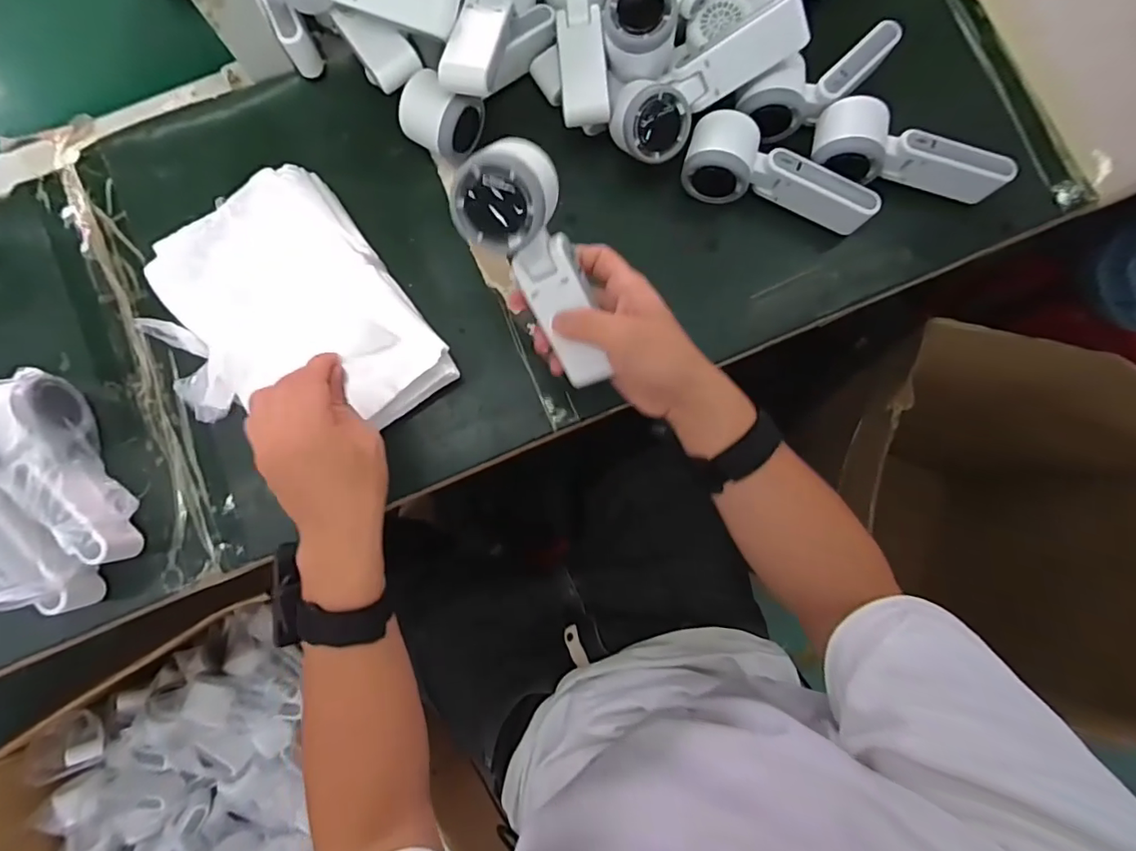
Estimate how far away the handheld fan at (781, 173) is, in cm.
47.5
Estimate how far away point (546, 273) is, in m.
0.343
